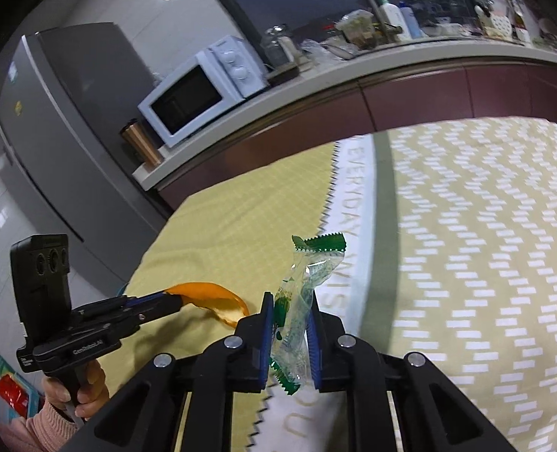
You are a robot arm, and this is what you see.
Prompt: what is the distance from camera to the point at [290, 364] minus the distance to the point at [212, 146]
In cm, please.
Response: -52.5 centimetres

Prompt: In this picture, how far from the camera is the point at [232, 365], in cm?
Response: 6.8 centimetres

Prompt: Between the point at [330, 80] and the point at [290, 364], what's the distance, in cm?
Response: 58.4 centimetres

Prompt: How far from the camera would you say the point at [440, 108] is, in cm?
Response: 46.2 centimetres

